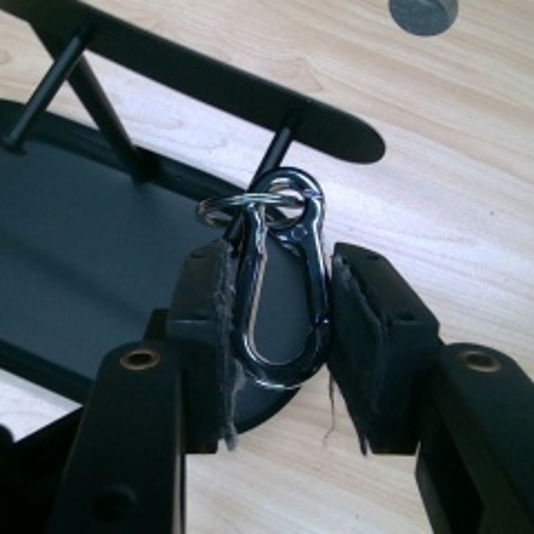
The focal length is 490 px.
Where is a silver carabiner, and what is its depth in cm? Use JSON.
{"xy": [310, 361], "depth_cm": 10.1}
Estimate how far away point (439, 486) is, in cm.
7.1
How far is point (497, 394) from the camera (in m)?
0.06
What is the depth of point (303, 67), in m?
0.34
